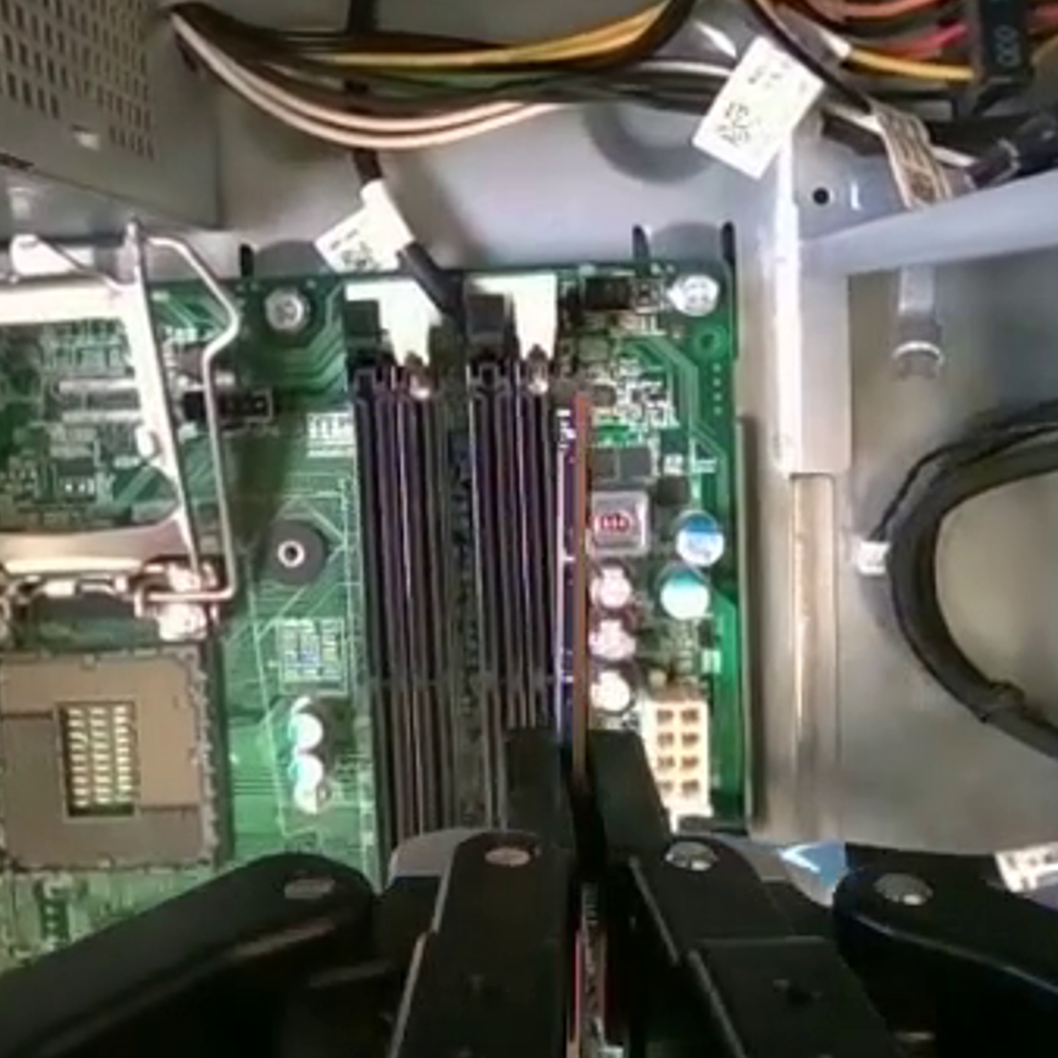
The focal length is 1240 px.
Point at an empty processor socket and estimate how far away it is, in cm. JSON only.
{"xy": [101, 762], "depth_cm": 22.5}
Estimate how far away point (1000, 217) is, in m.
0.128
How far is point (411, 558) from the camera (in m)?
0.218
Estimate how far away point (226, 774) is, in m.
0.226
